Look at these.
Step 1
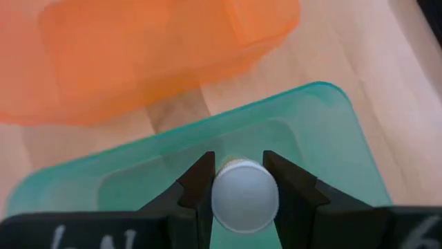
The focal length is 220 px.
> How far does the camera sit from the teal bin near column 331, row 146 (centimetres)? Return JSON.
{"estimate_cm": 18.9}
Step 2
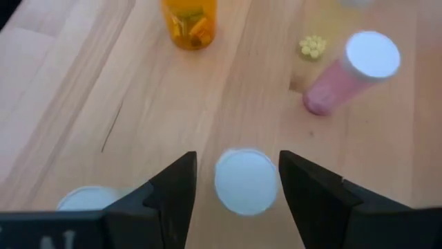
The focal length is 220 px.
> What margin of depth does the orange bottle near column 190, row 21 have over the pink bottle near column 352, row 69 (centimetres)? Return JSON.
{"estimate_cm": 3.7}
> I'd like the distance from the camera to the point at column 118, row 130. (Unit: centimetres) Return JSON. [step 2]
{"estimate_cm": 14.7}
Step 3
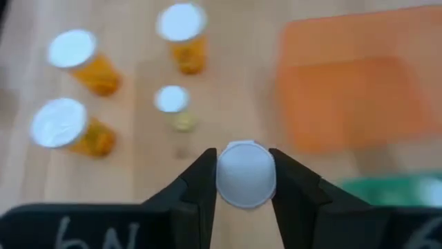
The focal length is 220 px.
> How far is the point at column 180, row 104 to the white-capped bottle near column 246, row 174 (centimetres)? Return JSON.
{"estimate_cm": 11.6}
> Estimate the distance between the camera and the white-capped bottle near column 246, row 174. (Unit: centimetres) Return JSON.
{"estimate_cm": 8.9}
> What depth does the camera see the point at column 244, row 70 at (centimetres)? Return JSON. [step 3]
{"estimate_cm": 27.5}
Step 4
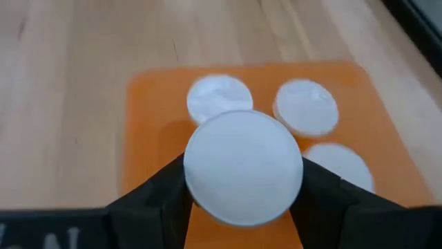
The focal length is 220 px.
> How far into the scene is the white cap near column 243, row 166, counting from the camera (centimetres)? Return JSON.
{"estimate_cm": 9.0}
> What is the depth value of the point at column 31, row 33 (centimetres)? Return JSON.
{"estimate_cm": 24.3}
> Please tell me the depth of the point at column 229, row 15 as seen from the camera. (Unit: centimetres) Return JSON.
{"estimate_cm": 29.5}
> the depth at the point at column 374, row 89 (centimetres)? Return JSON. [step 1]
{"estimate_cm": 20.9}
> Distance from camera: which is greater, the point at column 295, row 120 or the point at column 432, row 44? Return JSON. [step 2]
{"estimate": "point at column 432, row 44"}
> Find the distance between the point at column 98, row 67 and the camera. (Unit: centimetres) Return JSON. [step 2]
{"estimate_cm": 16.1}
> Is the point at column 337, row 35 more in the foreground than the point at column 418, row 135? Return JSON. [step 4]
{"estimate": false}
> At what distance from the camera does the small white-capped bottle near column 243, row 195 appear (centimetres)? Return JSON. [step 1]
{"estimate_cm": 7.6}
